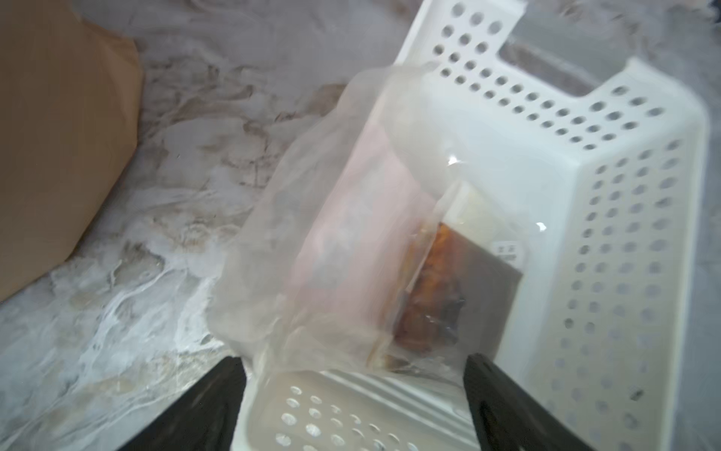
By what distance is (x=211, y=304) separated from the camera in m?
0.194

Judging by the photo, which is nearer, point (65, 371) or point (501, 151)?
point (65, 371)

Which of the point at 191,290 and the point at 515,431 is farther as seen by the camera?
the point at 191,290

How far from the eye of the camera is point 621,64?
0.574 feet

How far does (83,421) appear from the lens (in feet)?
0.567

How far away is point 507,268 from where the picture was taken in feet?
0.609

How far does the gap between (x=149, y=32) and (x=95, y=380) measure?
0.878 feet

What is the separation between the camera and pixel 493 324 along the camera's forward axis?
0.181 meters

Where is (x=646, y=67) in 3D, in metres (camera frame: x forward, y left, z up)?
(0.173, -0.201, 0.100)

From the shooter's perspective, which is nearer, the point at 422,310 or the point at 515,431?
the point at 515,431

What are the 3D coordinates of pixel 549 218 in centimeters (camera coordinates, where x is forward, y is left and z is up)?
(23.9, -18.4, 0.5)

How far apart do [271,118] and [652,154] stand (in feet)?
1.004

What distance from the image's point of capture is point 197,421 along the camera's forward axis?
70mm

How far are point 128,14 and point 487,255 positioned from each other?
362 millimetres

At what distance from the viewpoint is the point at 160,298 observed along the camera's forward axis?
0.191 meters

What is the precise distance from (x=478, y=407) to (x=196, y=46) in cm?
31.5

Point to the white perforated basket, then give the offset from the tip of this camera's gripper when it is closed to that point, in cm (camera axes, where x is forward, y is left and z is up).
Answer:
(624, 235), offset (9.3, -20.1, 4.3)

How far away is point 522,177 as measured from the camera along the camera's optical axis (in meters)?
0.242
